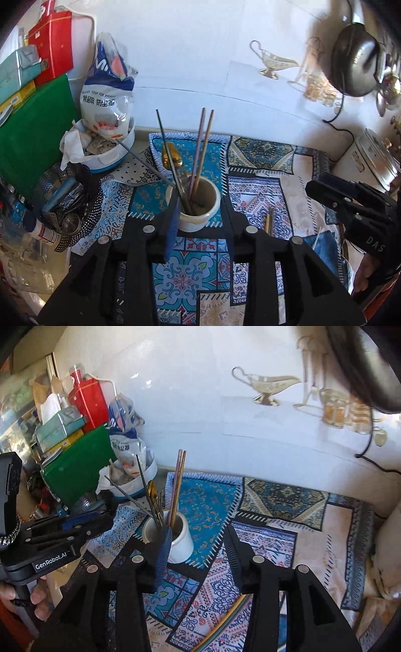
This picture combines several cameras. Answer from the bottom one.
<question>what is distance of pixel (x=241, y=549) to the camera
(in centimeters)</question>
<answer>approx. 8.4 centimeters</answer>
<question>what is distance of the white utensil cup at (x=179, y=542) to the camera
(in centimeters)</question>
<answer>approx. 26.0 centimeters</answer>
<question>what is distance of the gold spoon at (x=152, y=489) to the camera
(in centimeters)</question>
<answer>approx. 29.8 centimeters</answer>
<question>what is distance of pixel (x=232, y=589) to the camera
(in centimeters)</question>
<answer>approx. 25.4 centimeters</answer>
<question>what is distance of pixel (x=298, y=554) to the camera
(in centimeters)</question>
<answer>approx. 26.4 centimeters</answer>
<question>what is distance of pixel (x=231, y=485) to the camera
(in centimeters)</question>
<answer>approx. 41.7 centimeters</answer>
